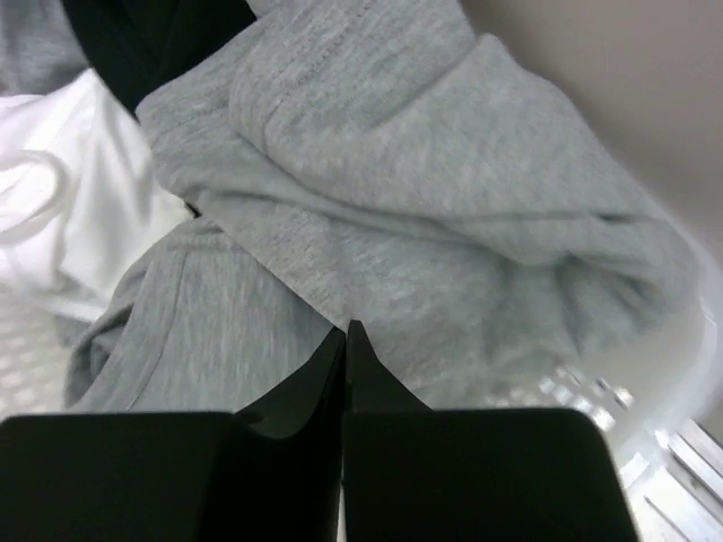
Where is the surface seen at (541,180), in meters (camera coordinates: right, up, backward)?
(0.053, 0.028, -0.132)

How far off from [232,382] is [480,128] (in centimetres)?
11.8

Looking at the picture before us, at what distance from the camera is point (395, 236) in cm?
15.3

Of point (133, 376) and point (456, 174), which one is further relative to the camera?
point (133, 376)

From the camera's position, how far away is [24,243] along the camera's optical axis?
0.641ft

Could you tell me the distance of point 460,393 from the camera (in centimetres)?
16.9

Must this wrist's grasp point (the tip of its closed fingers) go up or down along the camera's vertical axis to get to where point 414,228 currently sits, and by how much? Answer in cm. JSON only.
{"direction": "up", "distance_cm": 3.5}

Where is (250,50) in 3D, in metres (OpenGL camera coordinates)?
(-0.037, 0.074, -0.146)

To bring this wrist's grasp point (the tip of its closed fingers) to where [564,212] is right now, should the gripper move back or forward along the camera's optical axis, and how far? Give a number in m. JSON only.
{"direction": "back", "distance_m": 0.018}

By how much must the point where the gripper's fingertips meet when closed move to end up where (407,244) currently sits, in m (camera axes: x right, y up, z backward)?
(0.020, 0.030, -0.004)

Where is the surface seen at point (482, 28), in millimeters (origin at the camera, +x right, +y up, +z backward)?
(44, 91, -162)

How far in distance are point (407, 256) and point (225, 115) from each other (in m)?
0.081

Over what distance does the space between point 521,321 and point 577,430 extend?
13.6cm

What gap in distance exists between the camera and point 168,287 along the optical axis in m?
0.159

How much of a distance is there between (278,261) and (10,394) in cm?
14.5

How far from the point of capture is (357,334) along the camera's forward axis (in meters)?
0.133

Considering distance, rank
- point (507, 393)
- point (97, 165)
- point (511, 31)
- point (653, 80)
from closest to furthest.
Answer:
1. point (653, 80)
2. point (511, 31)
3. point (507, 393)
4. point (97, 165)

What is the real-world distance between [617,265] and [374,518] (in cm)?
13.1

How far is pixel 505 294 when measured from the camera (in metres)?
0.162

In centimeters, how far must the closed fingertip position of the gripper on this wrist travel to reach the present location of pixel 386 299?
1.7

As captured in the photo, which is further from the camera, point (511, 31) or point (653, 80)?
point (511, 31)

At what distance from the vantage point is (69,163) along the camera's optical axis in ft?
0.638

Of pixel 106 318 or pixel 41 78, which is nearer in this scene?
pixel 106 318

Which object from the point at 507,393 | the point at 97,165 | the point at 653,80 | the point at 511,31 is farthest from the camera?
the point at 97,165

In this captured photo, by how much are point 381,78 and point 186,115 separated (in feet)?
0.240

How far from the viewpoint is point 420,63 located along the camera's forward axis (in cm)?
13.7

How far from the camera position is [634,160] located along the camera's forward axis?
153mm
